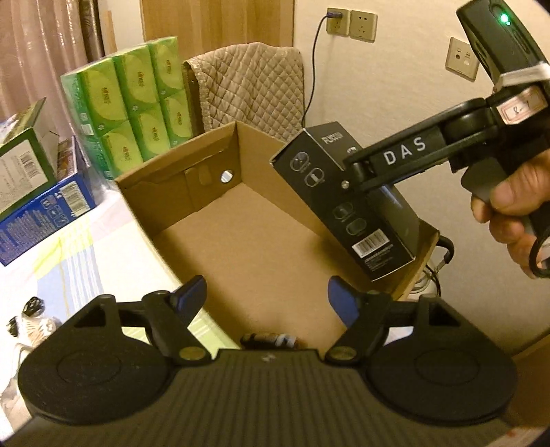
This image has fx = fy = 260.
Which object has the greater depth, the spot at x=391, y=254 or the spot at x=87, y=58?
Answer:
The spot at x=87, y=58.
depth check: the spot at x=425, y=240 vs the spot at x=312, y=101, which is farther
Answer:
The spot at x=312, y=101.
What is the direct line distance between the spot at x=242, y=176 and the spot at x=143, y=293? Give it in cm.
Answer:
27.0 centimetres.
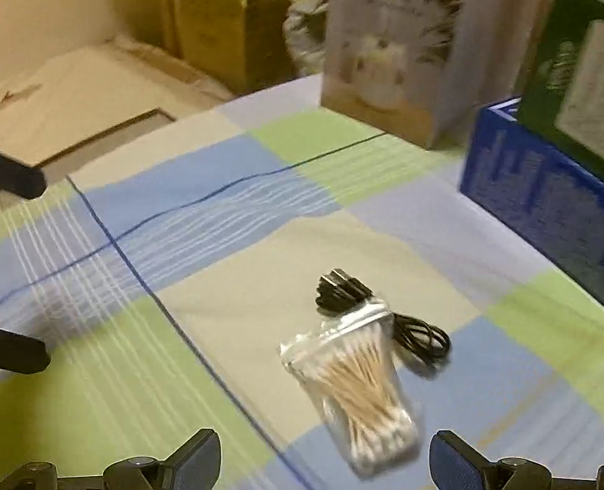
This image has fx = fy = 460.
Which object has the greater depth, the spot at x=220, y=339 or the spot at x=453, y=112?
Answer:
The spot at x=453, y=112.
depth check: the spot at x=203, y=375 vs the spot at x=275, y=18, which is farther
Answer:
The spot at x=275, y=18.
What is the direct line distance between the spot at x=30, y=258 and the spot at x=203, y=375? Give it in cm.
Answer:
19.3 centimetres.
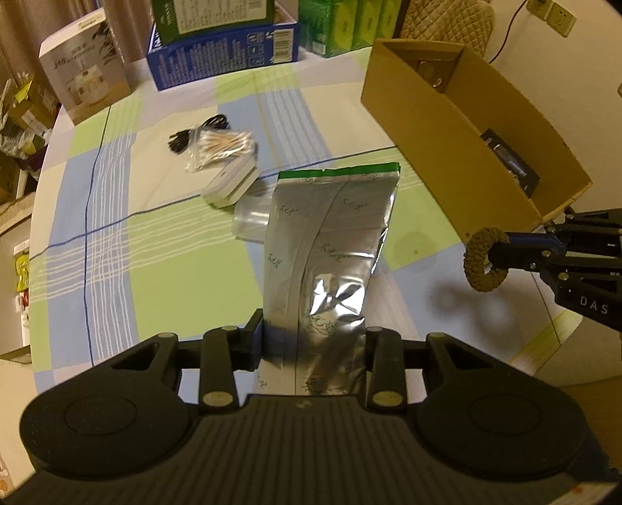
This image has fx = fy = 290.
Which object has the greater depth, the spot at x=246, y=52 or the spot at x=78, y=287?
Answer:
The spot at x=246, y=52.
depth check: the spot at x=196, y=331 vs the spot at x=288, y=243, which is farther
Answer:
The spot at x=196, y=331.
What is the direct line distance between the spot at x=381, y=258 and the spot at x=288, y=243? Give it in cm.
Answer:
23.4 centimetres.
